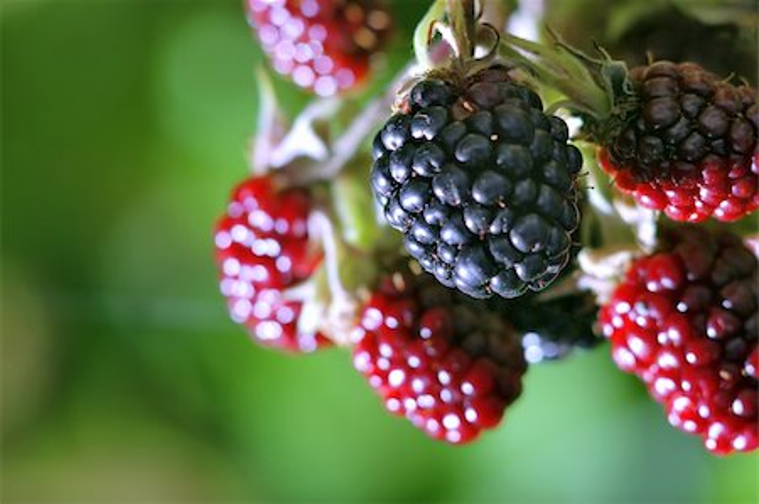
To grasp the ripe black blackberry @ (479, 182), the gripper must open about 1.8 cm.
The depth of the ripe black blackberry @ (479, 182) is 15.3 cm.
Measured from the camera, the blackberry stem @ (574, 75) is 16.8 cm away.
